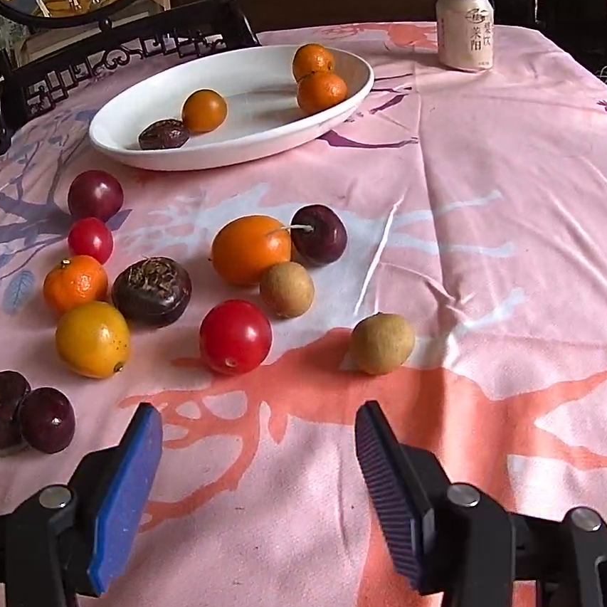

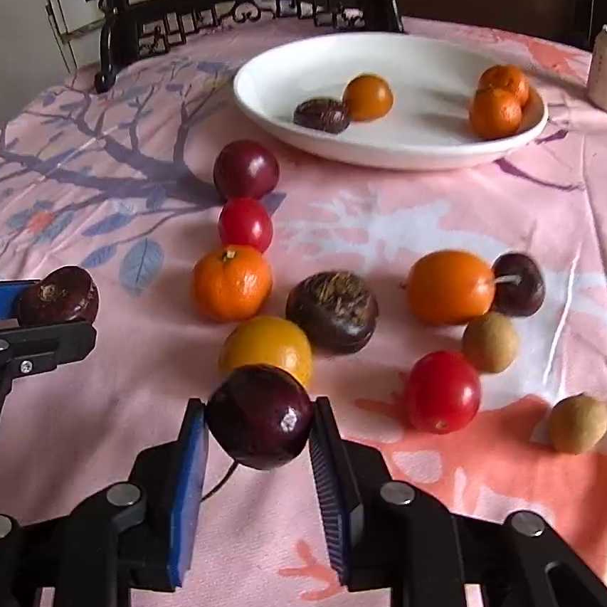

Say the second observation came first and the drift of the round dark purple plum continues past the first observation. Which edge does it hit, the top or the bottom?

the top

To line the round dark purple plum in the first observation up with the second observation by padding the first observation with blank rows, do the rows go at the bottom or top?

top

